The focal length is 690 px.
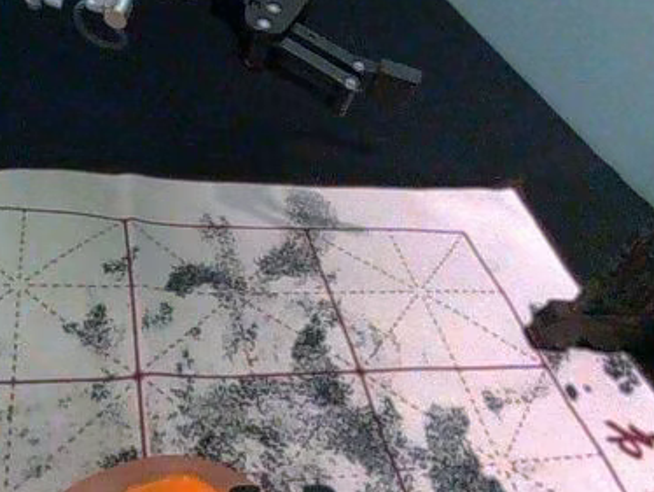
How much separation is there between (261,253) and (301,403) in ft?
0.312

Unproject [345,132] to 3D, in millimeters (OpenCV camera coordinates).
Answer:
(11, -76, 472)

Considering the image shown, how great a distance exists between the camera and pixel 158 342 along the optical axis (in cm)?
29.2

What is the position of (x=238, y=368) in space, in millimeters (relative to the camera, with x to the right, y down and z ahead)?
(-38, 53, 293)

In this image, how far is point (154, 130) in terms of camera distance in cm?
41.4

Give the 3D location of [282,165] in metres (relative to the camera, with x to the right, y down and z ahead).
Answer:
(-0.028, -0.049, 0.422)

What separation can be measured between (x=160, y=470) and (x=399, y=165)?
0.920 ft

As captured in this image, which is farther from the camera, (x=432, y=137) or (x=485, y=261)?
(x=432, y=137)

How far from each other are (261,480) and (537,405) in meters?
0.140

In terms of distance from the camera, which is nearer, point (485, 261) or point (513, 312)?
point (513, 312)

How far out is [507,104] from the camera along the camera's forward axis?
571 millimetres

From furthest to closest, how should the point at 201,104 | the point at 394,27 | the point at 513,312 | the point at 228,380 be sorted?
the point at 394,27 → the point at 201,104 → the point at 513,312 → the point at 228,380

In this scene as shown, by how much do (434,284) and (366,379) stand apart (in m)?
0.084

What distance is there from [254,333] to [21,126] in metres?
0.193

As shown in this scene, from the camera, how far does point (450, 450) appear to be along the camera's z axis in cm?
29.1

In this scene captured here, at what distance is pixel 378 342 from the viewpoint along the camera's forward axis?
1.078 ft

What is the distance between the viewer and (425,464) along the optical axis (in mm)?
281

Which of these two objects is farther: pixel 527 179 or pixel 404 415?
pixel 527 179

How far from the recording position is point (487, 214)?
0.439m

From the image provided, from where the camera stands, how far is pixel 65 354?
10.77 inches

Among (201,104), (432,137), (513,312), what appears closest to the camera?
(513,312)

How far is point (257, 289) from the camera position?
0.333 meters

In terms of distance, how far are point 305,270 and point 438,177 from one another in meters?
0.144
